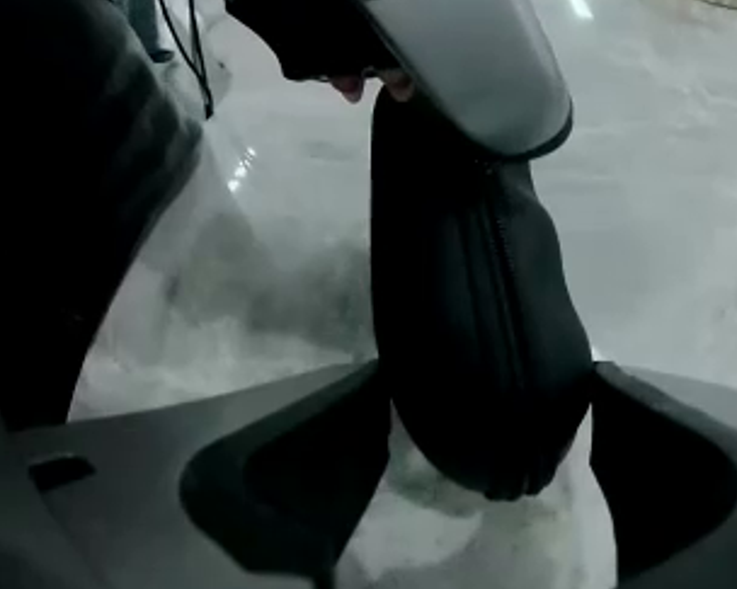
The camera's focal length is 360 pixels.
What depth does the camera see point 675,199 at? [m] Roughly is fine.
0.14 meters
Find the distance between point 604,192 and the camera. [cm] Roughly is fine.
16 centimeters
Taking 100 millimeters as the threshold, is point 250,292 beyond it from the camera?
yes
